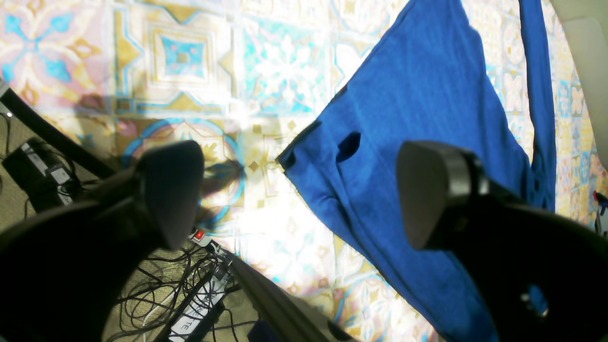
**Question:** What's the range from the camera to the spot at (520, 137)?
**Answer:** The spot at (520, 137) sits about 46.6 centimeters away.

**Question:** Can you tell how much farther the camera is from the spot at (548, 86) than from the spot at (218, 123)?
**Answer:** Roughly 30.1 centimeters farther from the camera.

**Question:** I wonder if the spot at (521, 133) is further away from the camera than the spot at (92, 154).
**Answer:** Yes

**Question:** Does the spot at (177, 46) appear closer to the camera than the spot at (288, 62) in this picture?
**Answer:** Yes

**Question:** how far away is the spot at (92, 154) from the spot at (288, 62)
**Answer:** They're about 17.3 centimeters apart.

